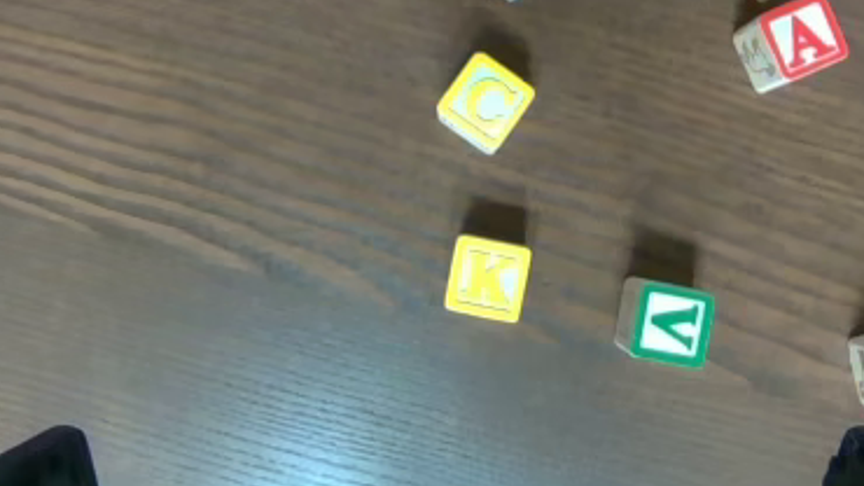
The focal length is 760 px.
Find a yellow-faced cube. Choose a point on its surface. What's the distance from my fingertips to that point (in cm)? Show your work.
Where the fingertips would meet: at (446, 472), depth: about 9.5 cm
Yellow-faced cube: at (491, 262), depth: about 30.2 cm
Forward = object depth - fingertip depth = 30.2 - 9.5 = 20.7 cm
Right of the fingertips: about 1.6 cm
Down from the fingertips: about -1.0 cm
Straight-line distance = sqrt(forward^2 + right^2 + down^2) = sqrt(20.7^2 + 1.6^2 + (-1.0)^2) = 20.8 cm
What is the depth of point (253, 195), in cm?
33.3
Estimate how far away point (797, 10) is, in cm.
30.5
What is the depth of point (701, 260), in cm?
33.3
